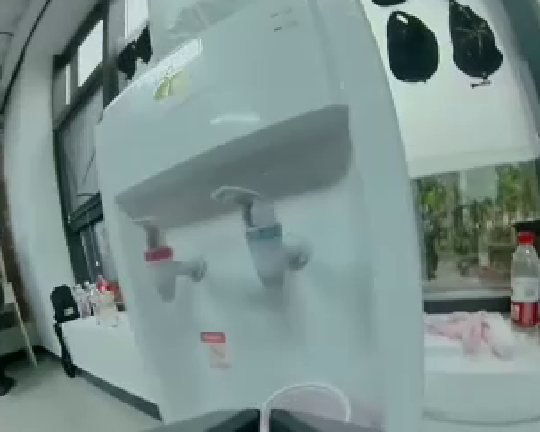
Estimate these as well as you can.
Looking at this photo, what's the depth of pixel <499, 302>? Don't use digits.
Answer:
Five hundred fifty millimetres.
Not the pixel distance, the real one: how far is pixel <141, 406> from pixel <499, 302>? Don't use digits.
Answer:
One thousand four hundred fifty-nine millimetres.
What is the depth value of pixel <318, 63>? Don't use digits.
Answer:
One hundred seventy-four millimetres.
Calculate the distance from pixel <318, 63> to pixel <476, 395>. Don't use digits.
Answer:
Five hundred fifty-five millimetres.
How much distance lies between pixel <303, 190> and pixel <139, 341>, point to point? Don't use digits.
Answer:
Two hundred forty-seven millimetres.
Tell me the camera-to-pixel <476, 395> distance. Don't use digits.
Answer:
Three hundred thirty-six millimetres.
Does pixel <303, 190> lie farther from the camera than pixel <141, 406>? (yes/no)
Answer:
No.
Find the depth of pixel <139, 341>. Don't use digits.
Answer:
Two hundred seventy millimetres.
